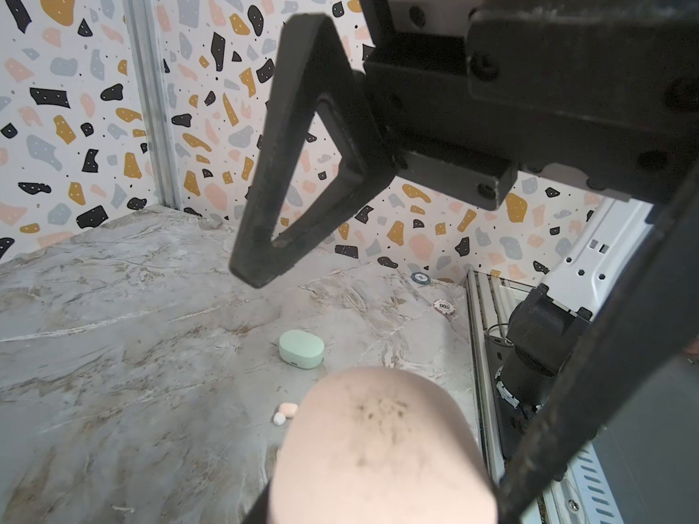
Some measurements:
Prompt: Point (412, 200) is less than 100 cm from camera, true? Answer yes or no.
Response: yes

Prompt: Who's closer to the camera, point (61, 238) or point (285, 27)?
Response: point (285, 27)

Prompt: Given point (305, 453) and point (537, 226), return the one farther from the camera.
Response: point (537, 226)

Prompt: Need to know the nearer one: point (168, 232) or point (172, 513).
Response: point (172, 513)

